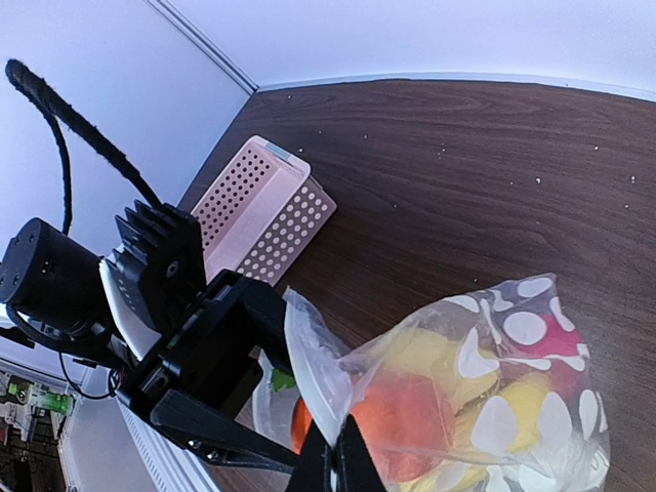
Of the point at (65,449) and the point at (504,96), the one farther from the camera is the point at (65,449).
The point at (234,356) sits 18.5 centimetres from the camera.
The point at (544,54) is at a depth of 36.2 centimetres.
